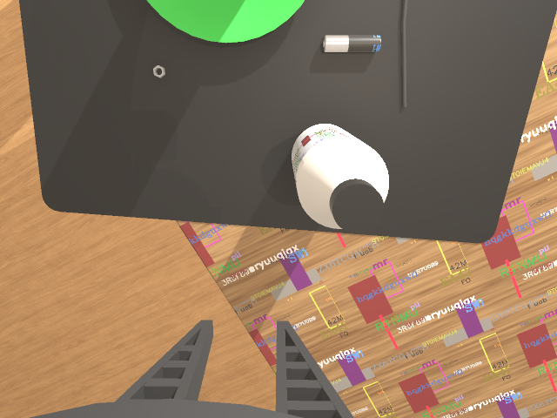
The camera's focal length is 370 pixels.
The segment joining the nut at pixel 155,71 and the battery at pixel 352,43 has a length of 18.5 cm.
Relative to the camera, the nut at pixel 155,71 sits at a depth of 35.5 cm.
The camera is separated from the battery at pixel 352,43 by 33.9 cm.
